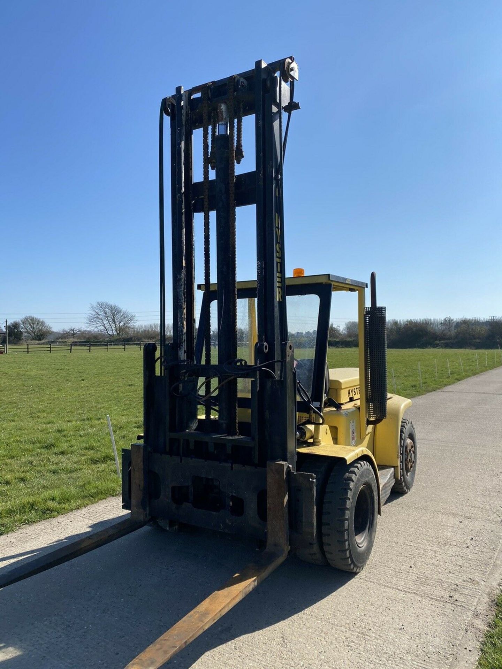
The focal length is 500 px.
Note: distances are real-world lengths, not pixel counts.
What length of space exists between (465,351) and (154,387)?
52094 millimetres

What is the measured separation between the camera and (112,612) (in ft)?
11.0

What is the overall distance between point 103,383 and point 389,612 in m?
18.2

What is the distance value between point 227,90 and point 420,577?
4125 millimetres

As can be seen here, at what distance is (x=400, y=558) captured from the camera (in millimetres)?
4215

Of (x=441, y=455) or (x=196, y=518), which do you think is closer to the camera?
(x=196, y=518)

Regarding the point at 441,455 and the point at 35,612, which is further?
the point at 441,455

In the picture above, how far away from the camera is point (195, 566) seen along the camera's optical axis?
400 cm

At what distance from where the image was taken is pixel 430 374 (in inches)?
913

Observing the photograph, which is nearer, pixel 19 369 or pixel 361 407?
pixel 361 407

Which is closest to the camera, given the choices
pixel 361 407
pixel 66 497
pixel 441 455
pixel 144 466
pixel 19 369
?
pixel 144 466

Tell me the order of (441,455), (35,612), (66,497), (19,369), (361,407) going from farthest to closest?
1. (19,369)
2. (441,455)
3. (66,497)
4. (361,407)
5. (35,612)

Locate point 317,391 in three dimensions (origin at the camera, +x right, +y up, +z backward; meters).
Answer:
(0.58, -0.50, -4.34)

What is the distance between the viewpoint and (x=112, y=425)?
11.0 m

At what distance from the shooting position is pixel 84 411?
43.3 ft

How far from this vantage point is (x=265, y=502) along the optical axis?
3.56 m

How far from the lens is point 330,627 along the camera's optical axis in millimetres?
3201

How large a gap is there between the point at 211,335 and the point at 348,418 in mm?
1473

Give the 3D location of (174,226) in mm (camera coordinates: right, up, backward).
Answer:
(-648, 917, -4250)

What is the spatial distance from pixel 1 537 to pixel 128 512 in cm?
122

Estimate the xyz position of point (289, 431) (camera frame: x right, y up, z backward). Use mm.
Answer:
(269, -681, -3518)

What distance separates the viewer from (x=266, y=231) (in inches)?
149

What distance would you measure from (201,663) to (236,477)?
1.15 meters
